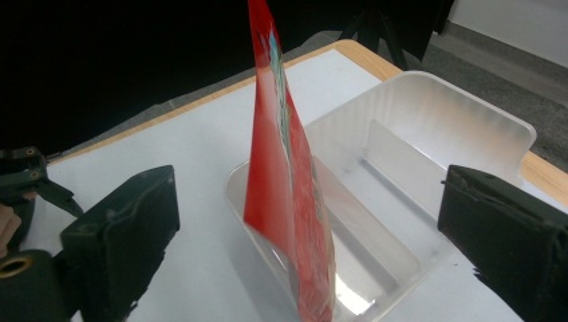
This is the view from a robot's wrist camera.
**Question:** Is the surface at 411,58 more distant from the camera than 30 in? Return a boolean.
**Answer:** true

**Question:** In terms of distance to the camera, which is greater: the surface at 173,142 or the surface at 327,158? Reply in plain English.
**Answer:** The surface at 173,142 is farther.

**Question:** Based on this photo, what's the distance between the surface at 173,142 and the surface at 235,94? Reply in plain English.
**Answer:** 4.6 in

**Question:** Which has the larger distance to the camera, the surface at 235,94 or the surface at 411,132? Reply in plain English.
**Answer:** The surface at 235,94 is deeper.

